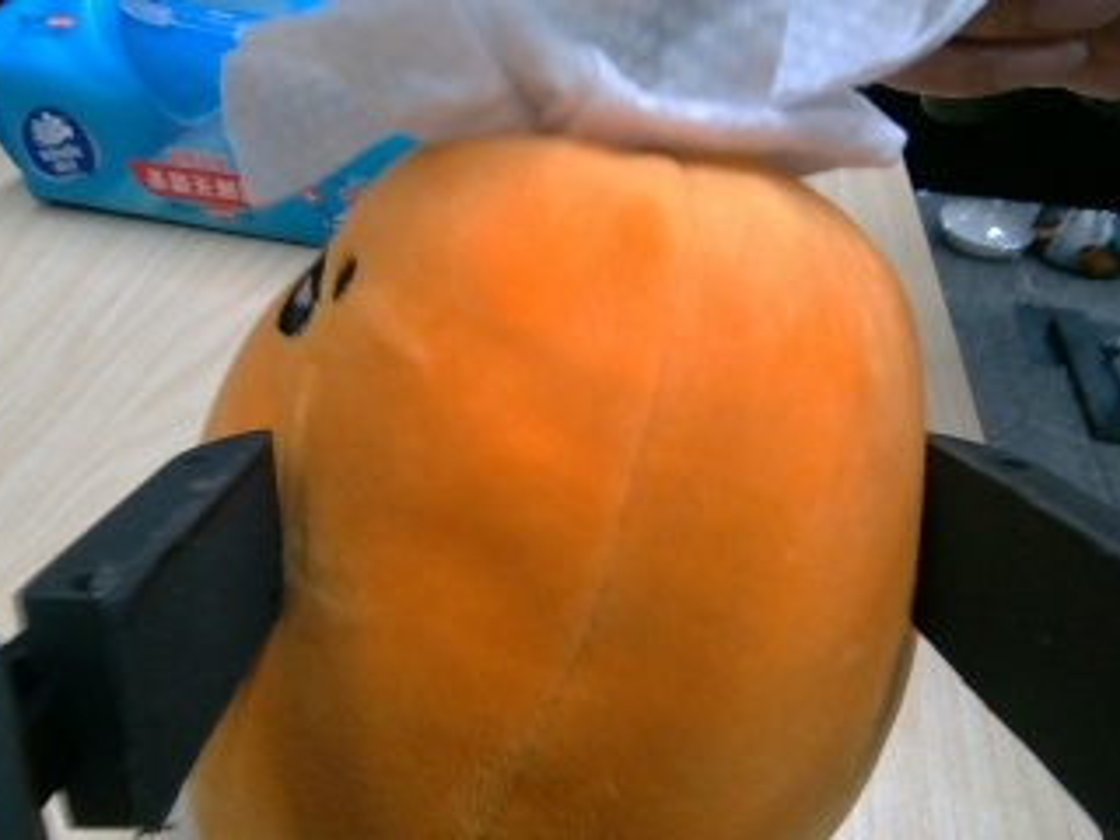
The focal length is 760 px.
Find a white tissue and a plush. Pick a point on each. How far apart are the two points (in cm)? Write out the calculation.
White tissue: pixel (663, 75), depth: about 8.4 cm
Plush: pixel (575, 376), depth: about 7.0 cm
Difference in the image plane: about 3.6 cm
Depth difference = 8.4 - 7.0 = 1.4 cm
Total distance = sqrt(difference in the image plane^2 + depth difference^2) = sqrt(3.6^2 + 1.4^2) = 3.9 cm
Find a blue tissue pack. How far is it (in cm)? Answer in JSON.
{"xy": [103, 68], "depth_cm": 27.1}
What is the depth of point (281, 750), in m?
0.08
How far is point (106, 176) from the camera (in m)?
0.29
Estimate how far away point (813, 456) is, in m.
0.07
